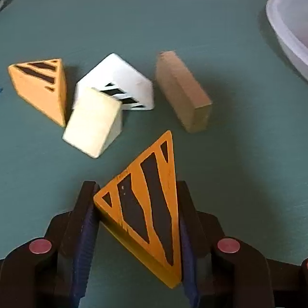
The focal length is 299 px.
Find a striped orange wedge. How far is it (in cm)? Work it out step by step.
Pixel: (148, 219)
Edge pixels: (103, 214), (178, 208)
Apparent size = sqrt((178 - 103)^2 + (214 - 208)^2) = 75 px
Real size ≈ 2.5 cm
Depth = focal length * real size / apparent size = 299 * 2.5 / 75 = 10.0 cm
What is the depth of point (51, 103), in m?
0.19
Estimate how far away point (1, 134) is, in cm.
19.5
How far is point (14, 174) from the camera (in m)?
0.17
